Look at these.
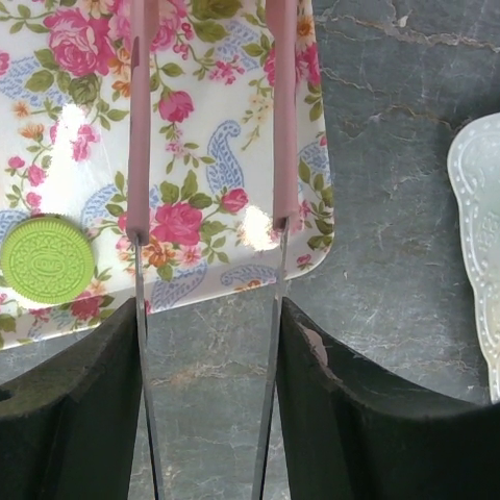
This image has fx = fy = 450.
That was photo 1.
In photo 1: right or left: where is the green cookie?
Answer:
left
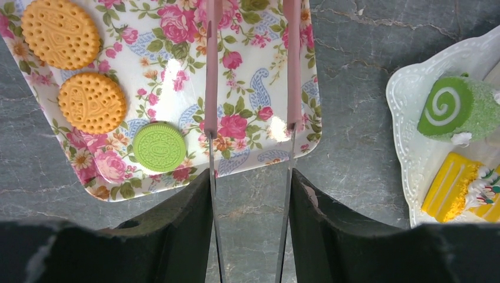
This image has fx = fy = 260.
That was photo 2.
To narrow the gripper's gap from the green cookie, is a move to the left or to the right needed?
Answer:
left
